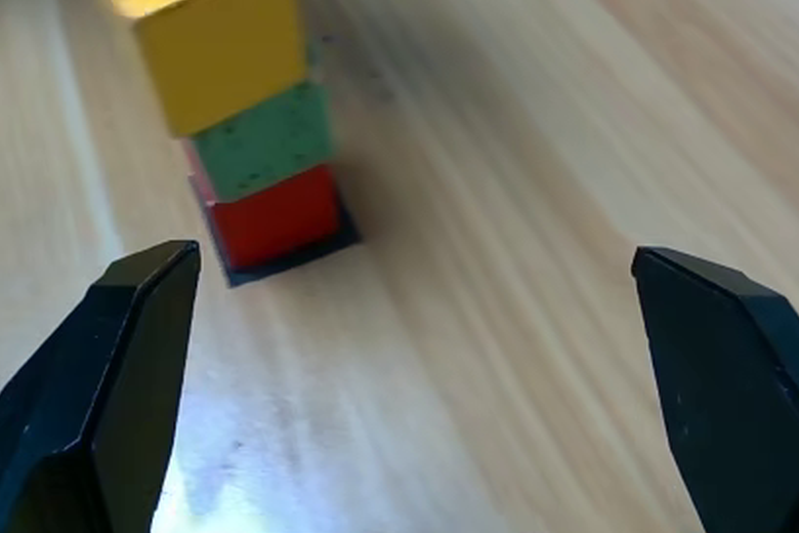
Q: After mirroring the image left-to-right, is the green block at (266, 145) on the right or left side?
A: Right.
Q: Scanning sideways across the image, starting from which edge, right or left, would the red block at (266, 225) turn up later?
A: Right.
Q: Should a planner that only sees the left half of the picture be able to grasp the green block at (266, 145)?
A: Yes.
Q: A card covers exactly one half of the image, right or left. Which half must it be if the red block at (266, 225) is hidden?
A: Left.
